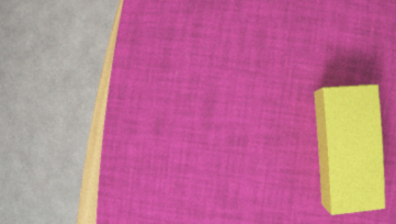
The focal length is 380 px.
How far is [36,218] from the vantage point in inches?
49.45

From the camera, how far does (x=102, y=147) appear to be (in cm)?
42.1

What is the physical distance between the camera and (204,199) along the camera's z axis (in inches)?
15.90

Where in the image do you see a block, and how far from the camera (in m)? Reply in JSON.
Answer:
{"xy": [350, 149], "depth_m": 0.336}

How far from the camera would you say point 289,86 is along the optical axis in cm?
39.6

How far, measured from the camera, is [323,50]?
0.393 metres

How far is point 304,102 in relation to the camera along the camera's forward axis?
0.393 meters
